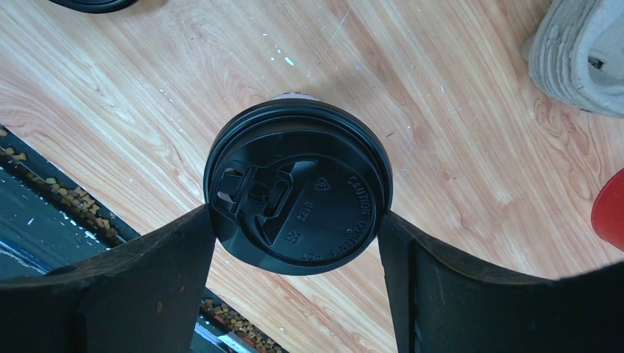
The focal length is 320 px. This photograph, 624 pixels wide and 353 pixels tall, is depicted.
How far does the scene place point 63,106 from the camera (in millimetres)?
250

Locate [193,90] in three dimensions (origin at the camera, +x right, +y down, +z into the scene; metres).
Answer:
(-0.092, -0.067, 0.252)

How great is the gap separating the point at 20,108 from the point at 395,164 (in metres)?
0.313

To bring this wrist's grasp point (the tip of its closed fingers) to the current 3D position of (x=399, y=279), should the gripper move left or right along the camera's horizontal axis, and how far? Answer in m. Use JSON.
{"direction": "right", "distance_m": 0.037}

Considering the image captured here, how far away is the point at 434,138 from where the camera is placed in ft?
0.920

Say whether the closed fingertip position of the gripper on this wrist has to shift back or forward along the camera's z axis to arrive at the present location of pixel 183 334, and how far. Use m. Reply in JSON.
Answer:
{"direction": "back", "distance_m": 0.040}

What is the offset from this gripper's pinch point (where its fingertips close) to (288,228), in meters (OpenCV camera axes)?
(-0.003, 0.006, -0.008)

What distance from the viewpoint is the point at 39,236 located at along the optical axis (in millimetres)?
294

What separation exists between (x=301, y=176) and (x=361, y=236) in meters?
0.040

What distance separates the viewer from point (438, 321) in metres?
0.075

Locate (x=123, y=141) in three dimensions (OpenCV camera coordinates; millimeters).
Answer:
(-156, -28, 264)

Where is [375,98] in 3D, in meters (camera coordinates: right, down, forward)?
(0.056, -0.064, 0.263)

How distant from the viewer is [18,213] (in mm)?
284

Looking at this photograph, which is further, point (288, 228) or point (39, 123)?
point (39, 123)

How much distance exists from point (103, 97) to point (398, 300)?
0.860 feet

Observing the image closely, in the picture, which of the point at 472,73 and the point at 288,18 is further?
the point at 472,73

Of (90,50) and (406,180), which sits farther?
(406,180)

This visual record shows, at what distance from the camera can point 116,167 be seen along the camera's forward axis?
0.273 m

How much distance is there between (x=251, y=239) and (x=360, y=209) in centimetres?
5.1

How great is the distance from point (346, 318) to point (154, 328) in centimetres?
30.8

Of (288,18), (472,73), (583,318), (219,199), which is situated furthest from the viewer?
(472,73)

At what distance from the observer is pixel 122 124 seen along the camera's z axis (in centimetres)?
25.9

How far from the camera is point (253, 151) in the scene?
0.422 feet

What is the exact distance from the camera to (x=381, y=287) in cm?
34.5

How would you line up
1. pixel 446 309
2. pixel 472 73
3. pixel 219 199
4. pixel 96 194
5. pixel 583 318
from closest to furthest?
pixel 583 318, pixel 446 309, pixel 219 199, pixel 472 73, pixel 96 194

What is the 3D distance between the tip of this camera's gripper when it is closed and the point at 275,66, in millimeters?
144
